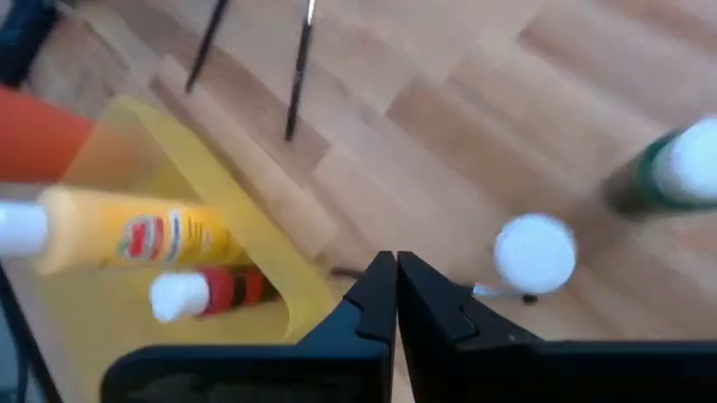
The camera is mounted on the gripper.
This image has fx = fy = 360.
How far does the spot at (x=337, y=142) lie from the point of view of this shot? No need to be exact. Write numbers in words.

twenty-nine centimetres

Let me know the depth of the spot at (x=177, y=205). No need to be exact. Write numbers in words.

twenty-six centimetres

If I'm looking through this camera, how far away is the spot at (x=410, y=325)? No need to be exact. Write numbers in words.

eight centimetres

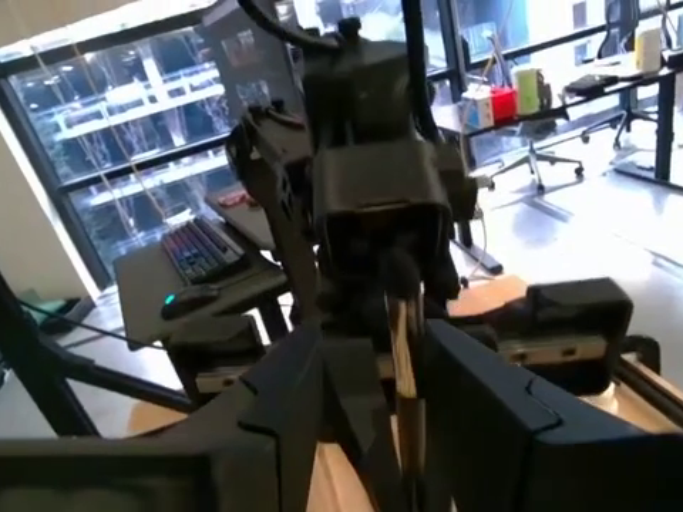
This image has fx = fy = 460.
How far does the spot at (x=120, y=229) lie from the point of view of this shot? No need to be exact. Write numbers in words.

three hundred fifty-one centimetres

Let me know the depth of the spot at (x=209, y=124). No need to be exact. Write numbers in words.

three hundred forty-three centimetres

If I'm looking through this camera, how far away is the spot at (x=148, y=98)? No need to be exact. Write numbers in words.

three hundred twenty-seven centimetres

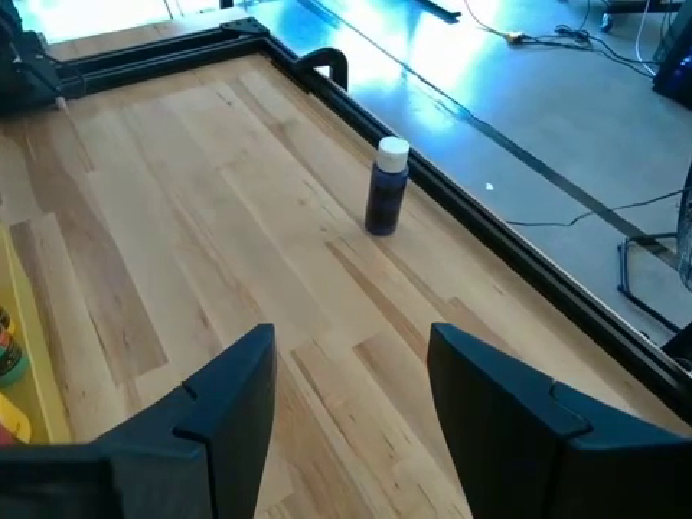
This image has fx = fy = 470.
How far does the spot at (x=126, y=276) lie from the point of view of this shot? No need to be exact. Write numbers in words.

forty-two centimetres

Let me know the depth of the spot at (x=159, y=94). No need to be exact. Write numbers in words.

sixty-three centimetres

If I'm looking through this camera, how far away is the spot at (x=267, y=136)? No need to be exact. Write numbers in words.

fifty-eight centimetres

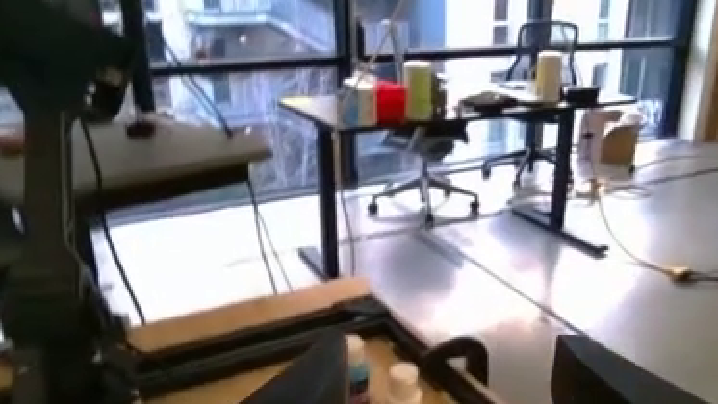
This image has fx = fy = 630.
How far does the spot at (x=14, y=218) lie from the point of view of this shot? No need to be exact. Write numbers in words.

one hundred four centimetres

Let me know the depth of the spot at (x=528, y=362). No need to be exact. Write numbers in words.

two hundred twenty-four centimetres

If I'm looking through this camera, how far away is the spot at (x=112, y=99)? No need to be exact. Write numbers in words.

forty-four centimetres

